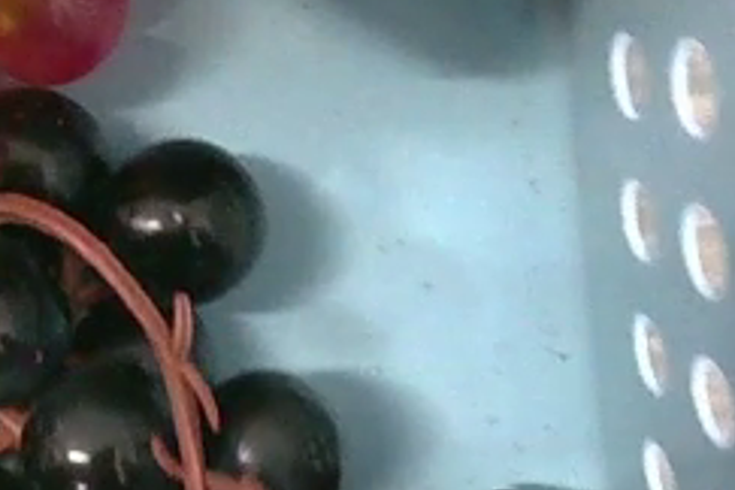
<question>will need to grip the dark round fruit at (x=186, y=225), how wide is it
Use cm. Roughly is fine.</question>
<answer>2 centimetres</answer>
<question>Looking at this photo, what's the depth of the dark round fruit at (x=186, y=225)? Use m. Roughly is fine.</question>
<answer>0.13 metres</answer>
